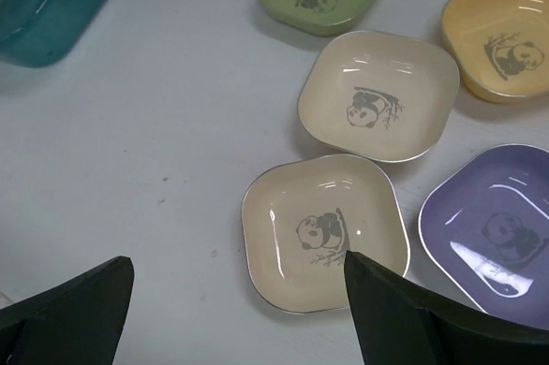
Can you tell me whether the green plate at pixel (322, 11) or the cream plate at pixel (308, 211) is farther from the gripper's fingertips? The green plate.
Right or left: which way would the purple plate at pixel (485, 217) need to move to be horizontally centred in the frame? Left.
The yellow plate at pixel (496, 27) is the destination. Which way should the cream plate at pixel (308, 211) be pushed: left or right? Right.
Is 700 millimeters forward too far, in the sense that the gripper's fingertips would go past the yellow plate at pixel (496, 27)? Yes or no? Yes.
